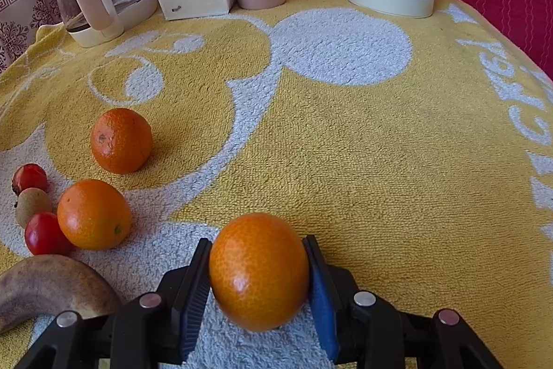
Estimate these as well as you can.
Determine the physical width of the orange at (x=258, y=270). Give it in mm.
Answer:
Approximately 35 millimetres
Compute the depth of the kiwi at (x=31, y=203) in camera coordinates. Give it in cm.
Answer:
Approximately 13.5 centimetres
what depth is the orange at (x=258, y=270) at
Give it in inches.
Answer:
Approximately 3.5 inches
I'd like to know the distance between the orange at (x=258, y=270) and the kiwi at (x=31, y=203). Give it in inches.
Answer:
Approximately 5.8 inches
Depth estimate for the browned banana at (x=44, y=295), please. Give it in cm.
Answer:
Approximately 9.5 centimetres
